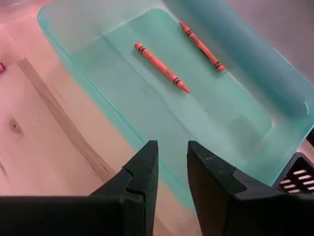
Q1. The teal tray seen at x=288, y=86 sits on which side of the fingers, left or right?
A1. Should be right.

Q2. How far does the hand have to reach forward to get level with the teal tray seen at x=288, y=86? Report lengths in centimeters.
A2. Around 14.7 cm forward.

